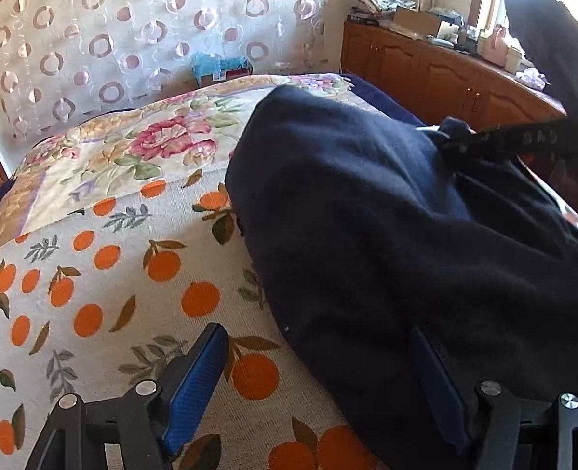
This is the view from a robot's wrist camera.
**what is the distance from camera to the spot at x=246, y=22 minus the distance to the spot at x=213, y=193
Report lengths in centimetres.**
The gap is 126.9 centimetres.

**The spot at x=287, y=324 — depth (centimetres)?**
Around 12.4 centimetres.

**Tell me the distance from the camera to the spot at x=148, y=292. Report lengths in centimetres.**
The camera is 14.5 centimetres from the spot at x=148, y=292.

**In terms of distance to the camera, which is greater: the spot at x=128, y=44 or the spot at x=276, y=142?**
The spot at x=128, y=44 is deeper.

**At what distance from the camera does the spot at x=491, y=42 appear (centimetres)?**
Depth: 102.5 centimetres.

